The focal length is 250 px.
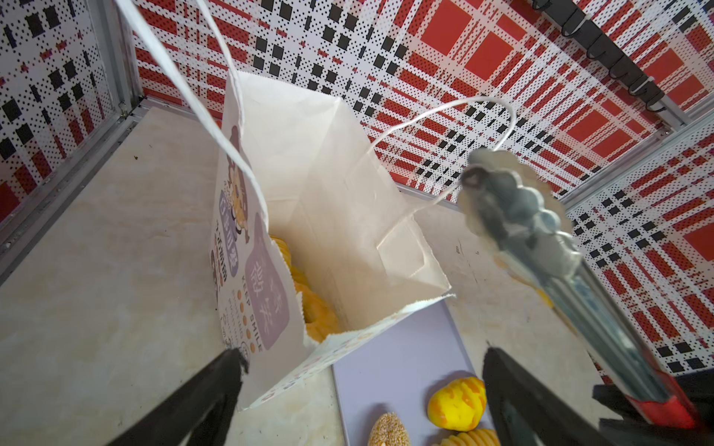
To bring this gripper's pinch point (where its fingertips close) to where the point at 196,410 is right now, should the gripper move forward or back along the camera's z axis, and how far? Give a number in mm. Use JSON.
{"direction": "back", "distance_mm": 24}

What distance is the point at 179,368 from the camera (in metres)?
0.295

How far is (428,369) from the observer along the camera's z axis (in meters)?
0.433

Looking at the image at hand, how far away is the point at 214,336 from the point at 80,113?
425mm

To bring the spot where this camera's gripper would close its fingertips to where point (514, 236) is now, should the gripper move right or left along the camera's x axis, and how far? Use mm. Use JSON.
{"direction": "right", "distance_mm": 82}

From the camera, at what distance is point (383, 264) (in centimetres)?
23.4

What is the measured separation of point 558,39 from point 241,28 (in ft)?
2.010

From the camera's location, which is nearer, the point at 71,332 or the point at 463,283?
the point at 71,332

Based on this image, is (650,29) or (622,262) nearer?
(650,29)

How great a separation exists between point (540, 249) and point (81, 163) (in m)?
0.613

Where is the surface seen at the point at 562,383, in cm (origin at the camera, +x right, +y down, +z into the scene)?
(45.0, 34.4, 56.3)

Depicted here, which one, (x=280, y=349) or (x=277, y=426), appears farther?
(x=277, y=426)

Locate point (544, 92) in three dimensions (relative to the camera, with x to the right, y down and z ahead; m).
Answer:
(0.423, -0.278, 0.582)

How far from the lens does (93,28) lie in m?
0.401

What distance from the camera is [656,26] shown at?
485mm

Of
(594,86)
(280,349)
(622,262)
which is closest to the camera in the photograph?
(280,349)

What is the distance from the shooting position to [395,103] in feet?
1.933

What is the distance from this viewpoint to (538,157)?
28.62 inches

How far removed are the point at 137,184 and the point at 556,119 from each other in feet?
2.954

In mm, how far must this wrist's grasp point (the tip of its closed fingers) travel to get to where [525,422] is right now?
53

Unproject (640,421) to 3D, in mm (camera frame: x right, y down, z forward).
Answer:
(201, 136, 180)

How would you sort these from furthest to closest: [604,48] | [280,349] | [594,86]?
1. [594,86]
2. [604,48]
3. [280,349]

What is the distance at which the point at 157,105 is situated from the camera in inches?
20.30

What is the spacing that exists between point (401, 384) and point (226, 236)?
0.336 meters

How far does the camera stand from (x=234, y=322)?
0.830ft

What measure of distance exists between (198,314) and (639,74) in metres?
0.902

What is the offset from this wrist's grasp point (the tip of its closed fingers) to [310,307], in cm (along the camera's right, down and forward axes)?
(-6.6, 5.5, 23.1)
